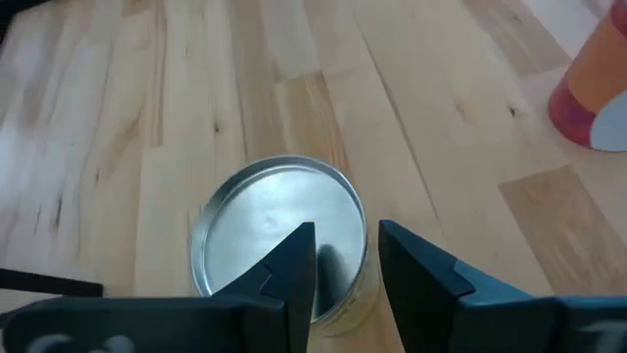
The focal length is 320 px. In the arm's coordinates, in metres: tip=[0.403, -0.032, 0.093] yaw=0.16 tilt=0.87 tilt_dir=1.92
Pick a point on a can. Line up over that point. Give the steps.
Can: at (288, 190)
Spot straight below the gripper: (351, 247)
Gap right in the image ~ -0.025 m
Gap up in the image ~ 0.026 m
Image right, in the arm's axes = (cos(yaw), sin(yaw)) = (cos(0.16), sin(0.16)) = (0.987, 0.159)
Image up, in the arm's axes = (-sin(yaw), cos(yaw)) = (-0.159, 0.987)
Move = gap right * image right + gap up * image up = -0.025 * (0.987, 0.159) + 0.026 * (-0.159, 0.987) = (-0.029, 0.022) m
Goal = tip + move = (0.403, -0.032) + (-0.029, 0.022) = (0.374, -0.010) m
Distance to move = sqrt((-0.029)**2 + 0.022**2) = 0.036 m
Already lined up (within 0.02 m)? 0.036 >= 0.02, so no
